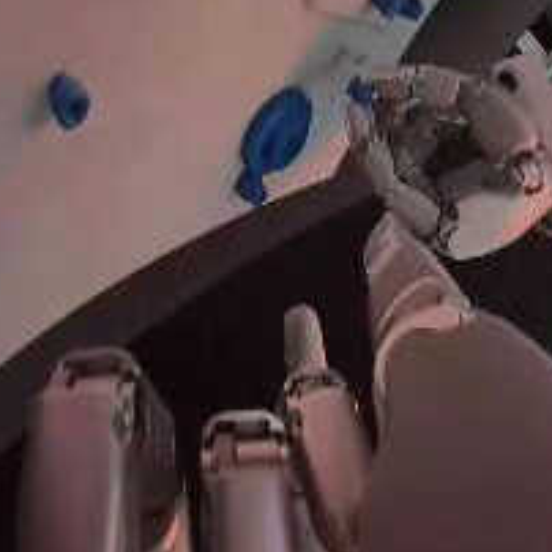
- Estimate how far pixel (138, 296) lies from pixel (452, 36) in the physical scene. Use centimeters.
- About 39.8 cm, straight-line.
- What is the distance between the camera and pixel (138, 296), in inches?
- 12.0 in from the camera.
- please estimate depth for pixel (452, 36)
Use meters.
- 0.383 m.
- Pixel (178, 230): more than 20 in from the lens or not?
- No
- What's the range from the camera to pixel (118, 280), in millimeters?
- I'd estimate 261 mm.
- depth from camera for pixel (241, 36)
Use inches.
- Estimated at 7.7 in.
